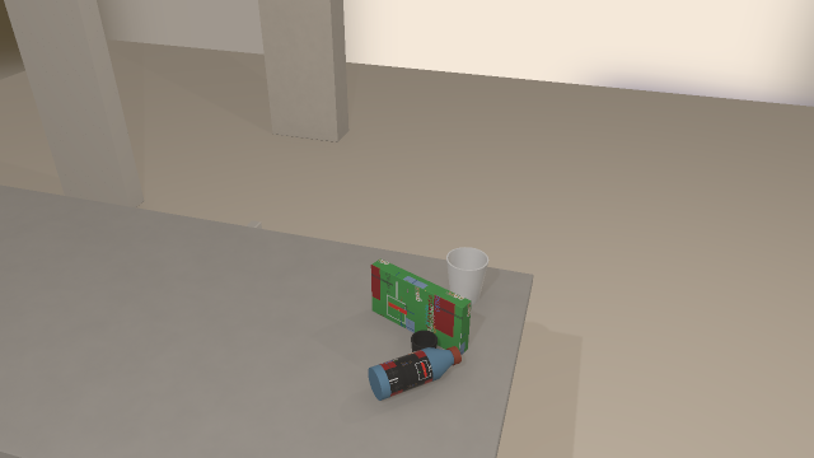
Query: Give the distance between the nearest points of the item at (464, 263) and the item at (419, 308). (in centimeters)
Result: ~8.3 cm.
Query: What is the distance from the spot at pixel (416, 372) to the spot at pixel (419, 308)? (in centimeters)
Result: ~14.1 cm.
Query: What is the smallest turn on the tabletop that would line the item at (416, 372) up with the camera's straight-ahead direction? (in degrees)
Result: ~63 deg.
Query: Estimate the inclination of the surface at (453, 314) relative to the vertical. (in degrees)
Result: ~0 deg.
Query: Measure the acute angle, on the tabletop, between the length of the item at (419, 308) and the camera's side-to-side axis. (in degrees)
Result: ~39 deg.
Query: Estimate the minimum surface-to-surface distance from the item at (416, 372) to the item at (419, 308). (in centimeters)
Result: ~1.6 cm.
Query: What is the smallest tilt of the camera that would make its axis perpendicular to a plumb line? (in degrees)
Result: ~31 deg.
